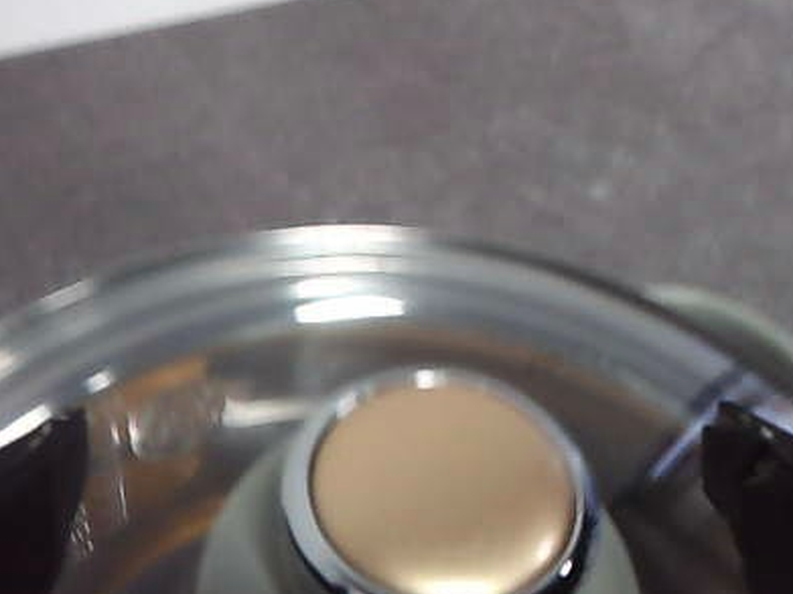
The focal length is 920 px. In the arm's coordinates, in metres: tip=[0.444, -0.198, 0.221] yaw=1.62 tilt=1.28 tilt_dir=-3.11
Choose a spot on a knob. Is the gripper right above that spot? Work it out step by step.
Knob: pixel (426, 564)
Where the gripper would land: (395, 479)
Error right in the picture ~ 0.004 m
Error up in the picture ~ -0.013 m
Picture right, in the arm's axes = (cos(yaw), sin(yaw)) = (cos(1.62), sin(1.62)) = (-0.049, 0.999)
Picture up, in the arm's axes = (-sin(yaw), cos(yaw)) = (-0.999, -0.049)
Move = error right * picture right + error up * picture up = 0.004 * (-0.049, 0.999) + (-0.013) * (-0.999, -0.049) = (0.013, 0.005) m
Goal = tip + move = (0.444, -0.198) + (0.013, 0.005) = (0.457, -0.193) m
Distance to move = sqrt(0.013**2 + 0.005**2) = 0.014 m
Lined up (within 0.02 m)? 0.014 < 0.02, so yes
